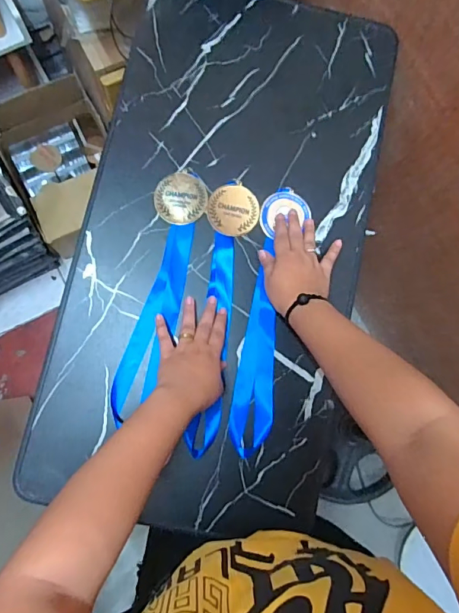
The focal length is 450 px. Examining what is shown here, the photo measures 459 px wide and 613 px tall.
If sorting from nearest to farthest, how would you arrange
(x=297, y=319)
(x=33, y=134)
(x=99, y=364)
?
(x=297, y=319)
(x=99, y=364)
(x=33, y=134)

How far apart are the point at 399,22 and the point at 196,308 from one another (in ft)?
1.841

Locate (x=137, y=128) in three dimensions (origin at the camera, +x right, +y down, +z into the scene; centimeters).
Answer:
(-13.4, -26.0, 65.2)

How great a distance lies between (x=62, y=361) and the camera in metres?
0.599

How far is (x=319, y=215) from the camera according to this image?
661mm

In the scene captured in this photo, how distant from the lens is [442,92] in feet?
2.291

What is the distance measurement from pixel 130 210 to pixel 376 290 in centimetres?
78.4

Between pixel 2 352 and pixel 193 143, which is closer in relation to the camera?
pixel 193 143

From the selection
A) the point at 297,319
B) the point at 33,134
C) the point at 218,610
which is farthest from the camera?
the point at 33,134

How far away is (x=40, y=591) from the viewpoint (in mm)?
313

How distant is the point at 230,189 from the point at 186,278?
0.147 metres

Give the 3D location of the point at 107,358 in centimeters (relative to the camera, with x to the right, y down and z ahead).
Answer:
(-16.6, 7.1, 60.9)

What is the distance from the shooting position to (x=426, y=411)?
375 mm

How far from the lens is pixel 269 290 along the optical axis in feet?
1.972

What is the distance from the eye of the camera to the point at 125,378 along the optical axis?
601mm

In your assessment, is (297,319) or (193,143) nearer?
(297,319)

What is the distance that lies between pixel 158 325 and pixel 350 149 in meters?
0.392

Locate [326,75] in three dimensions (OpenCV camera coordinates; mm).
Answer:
(149, -357, 688)

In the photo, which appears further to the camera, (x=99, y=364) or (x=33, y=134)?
(x=33, y=134)

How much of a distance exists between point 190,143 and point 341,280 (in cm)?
30.0

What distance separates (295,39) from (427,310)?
0.670 metres

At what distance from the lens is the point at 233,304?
632 mm

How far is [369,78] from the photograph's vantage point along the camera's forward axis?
0.690 m
